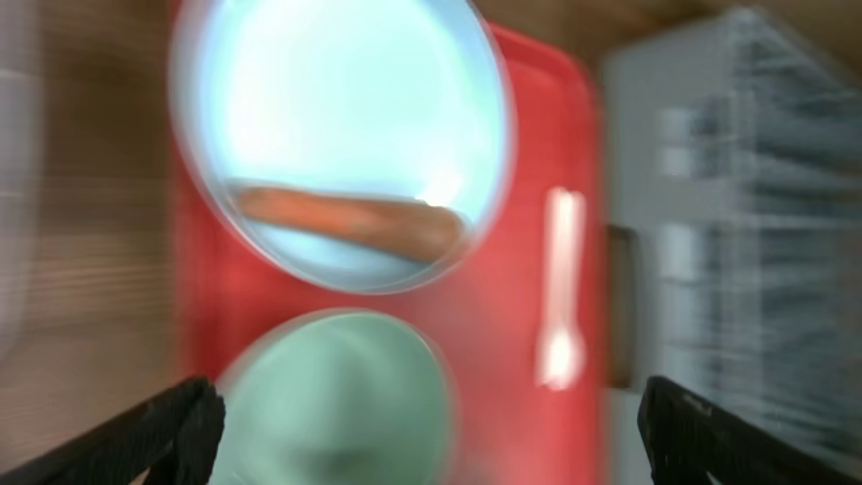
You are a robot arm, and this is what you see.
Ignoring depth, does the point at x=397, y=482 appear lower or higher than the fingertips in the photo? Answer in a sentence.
In the photo, the point at x=397, y=482 appears lower than the fingertips.
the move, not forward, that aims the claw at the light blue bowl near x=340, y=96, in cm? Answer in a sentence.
Before approaching the light blue bowl near x=340, y=96, the arm must first move 5.0 cm to the left and 4.0 cm up.
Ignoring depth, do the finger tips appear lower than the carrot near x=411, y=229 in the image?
Yes.
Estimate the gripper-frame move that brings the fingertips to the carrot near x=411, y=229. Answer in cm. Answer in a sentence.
You'd move 1.0 cm to the left, 2.2 cm down and 13.9 cm forward.
